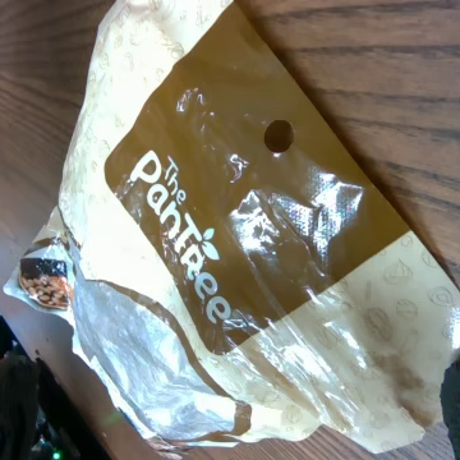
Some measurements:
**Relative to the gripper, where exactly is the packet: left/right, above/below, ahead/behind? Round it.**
It's 0 centimetres to the right, 1 centimetre up and 2 centimetres forward.

